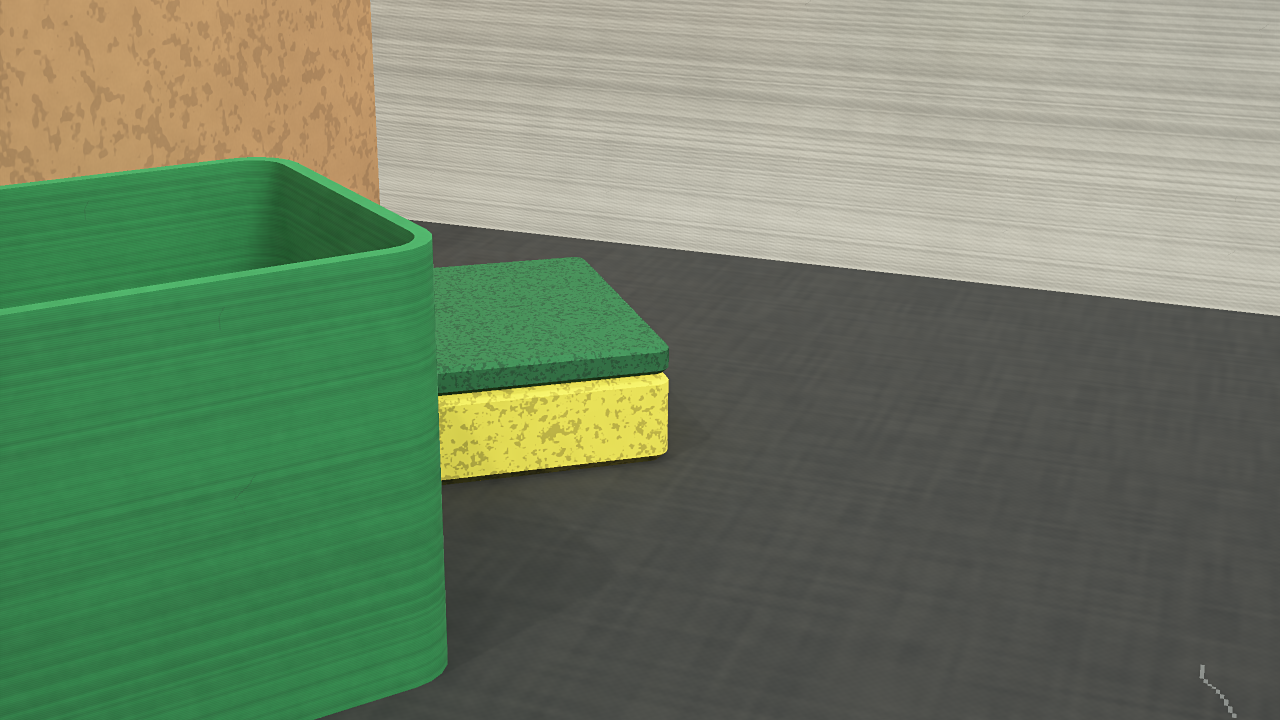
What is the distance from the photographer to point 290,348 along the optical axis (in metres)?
0.22

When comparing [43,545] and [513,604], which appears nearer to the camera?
[43,545]

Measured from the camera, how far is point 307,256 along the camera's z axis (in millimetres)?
273

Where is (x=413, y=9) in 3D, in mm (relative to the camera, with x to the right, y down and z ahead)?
(-92, -142, 647)

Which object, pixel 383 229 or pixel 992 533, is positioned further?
pixel 992 533

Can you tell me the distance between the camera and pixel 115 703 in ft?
0.73

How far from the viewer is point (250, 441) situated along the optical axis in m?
0.22

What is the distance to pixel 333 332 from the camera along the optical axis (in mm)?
223

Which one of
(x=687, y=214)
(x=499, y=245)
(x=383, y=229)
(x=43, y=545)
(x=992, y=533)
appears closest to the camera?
(x=43, y=545)

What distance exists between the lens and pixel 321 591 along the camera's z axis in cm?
23.4

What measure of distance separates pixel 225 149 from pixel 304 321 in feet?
0.60

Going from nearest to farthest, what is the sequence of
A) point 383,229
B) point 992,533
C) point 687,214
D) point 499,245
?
point 383,229 < point 992,533 < point 499,245 < point 687,214

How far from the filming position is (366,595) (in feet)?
0.78

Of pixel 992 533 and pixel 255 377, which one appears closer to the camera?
pixel 255 377

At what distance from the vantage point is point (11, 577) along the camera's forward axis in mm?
208

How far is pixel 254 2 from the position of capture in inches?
15.47

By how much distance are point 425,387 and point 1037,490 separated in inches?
5.58

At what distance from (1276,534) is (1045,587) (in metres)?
0.05

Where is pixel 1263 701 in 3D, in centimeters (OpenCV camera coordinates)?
(9.7, 5.3, 24.7)

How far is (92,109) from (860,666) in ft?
0.65

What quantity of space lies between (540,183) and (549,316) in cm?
31.9

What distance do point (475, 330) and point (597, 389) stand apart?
0.03 meters

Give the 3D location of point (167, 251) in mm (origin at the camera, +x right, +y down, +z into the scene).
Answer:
(-81, -19, 275)
